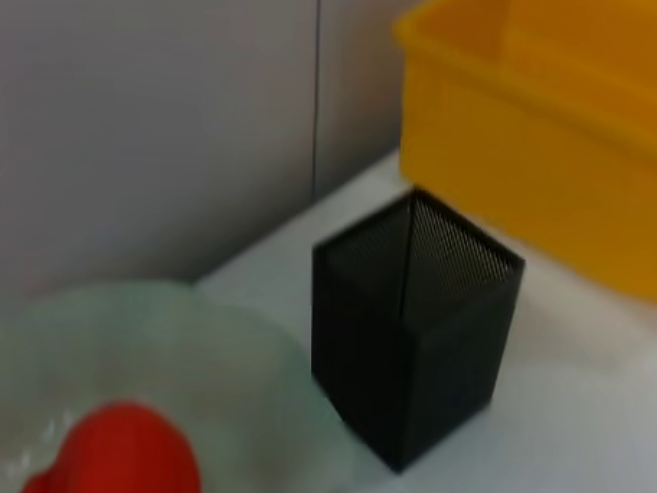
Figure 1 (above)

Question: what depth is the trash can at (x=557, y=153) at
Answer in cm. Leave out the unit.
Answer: 50.2

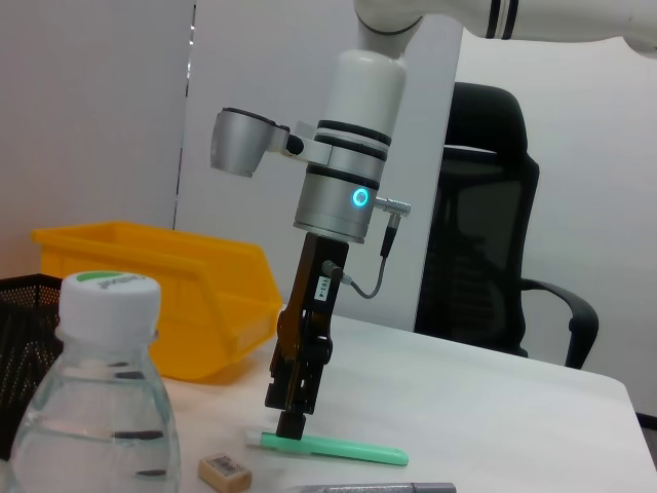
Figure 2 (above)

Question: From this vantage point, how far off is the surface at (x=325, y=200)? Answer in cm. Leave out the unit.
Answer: 44.3

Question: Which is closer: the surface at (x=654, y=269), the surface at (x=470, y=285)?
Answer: surface at (x=470, y=285)

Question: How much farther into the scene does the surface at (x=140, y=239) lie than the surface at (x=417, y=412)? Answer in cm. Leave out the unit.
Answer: 11.0

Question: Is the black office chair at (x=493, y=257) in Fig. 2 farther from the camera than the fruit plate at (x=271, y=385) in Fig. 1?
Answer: Yes.

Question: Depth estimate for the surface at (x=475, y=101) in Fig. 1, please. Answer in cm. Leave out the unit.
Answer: 52.1

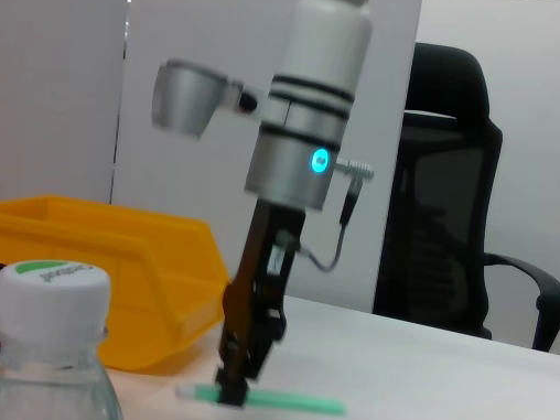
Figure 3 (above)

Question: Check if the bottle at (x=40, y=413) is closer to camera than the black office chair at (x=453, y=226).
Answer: Yes.

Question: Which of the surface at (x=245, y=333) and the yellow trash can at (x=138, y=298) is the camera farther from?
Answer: yellow trash can at (x=138, y=298)

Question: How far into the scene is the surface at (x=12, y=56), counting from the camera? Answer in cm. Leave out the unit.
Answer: 69.9

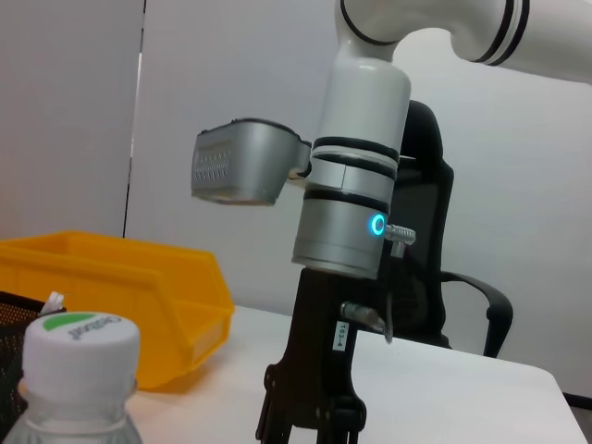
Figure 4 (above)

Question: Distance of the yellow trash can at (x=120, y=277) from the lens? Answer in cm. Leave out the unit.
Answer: 51.3

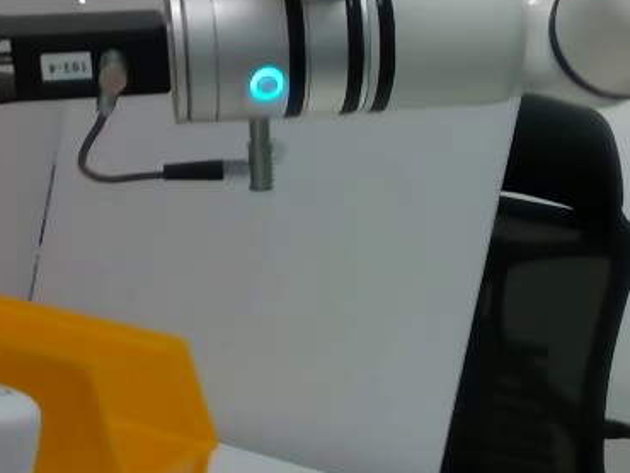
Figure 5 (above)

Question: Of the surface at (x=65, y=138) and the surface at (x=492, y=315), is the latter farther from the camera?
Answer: Yes.

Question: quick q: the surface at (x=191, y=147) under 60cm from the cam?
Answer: No.

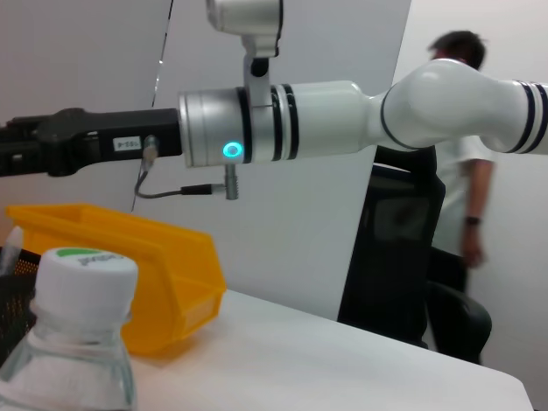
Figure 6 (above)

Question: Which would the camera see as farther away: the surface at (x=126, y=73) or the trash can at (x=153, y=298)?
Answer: surface at (x=126, y=73)

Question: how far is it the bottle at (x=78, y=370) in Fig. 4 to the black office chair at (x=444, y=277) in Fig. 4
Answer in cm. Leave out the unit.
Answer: 176.0

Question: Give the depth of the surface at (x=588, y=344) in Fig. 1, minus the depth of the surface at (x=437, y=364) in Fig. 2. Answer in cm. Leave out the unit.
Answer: -23.1

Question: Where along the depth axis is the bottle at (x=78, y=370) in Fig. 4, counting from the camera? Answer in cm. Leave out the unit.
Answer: 15.5

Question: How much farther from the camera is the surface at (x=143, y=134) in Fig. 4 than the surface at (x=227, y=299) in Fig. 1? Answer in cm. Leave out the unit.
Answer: 37.5

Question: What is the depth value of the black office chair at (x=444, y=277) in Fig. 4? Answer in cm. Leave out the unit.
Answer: 182.0

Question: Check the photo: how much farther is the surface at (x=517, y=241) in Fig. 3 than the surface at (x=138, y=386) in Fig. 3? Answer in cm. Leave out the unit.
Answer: 194.0

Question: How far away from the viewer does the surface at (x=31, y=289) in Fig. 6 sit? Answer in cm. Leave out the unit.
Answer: 38.6

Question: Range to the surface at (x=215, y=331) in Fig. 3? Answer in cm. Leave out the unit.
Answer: 71.4

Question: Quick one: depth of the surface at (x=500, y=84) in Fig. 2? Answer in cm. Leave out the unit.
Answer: 243.5

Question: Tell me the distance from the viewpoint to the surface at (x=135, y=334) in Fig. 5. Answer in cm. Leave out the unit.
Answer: 64.4

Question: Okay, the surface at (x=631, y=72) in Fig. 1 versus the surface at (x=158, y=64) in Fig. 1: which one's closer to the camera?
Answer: surface at (x=158, y=64) in Fig. 1

